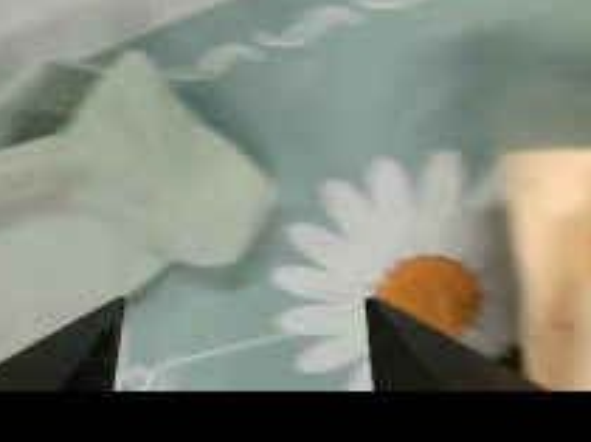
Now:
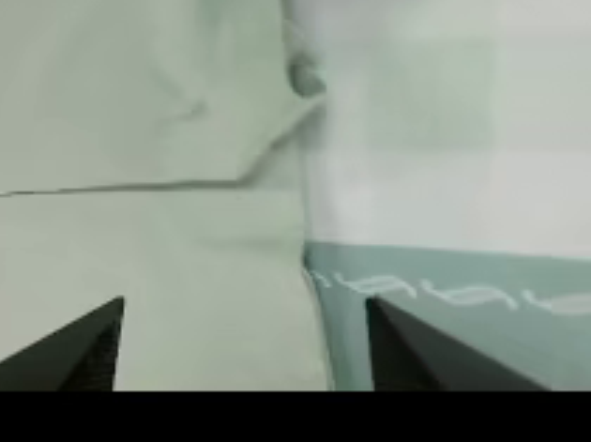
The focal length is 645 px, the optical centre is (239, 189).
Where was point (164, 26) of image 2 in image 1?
out of view
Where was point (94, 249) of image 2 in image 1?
out of view
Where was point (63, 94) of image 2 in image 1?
out of view
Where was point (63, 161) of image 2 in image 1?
out of view
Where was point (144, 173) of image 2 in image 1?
out of view
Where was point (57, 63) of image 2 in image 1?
out of view
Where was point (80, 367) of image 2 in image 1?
on the gripper
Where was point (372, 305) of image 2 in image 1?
on the gripper
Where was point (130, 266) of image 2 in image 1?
out of view
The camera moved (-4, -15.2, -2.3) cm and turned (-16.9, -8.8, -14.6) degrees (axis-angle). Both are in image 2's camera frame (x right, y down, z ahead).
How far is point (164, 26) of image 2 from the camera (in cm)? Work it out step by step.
Same point in image 1: out of view, so can't triangulate
Depth ≈ 25.8 cm
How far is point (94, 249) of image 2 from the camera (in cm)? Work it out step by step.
Same point in image 1: out of view, so can't triangulate
Depth ≈ 35.0 cm
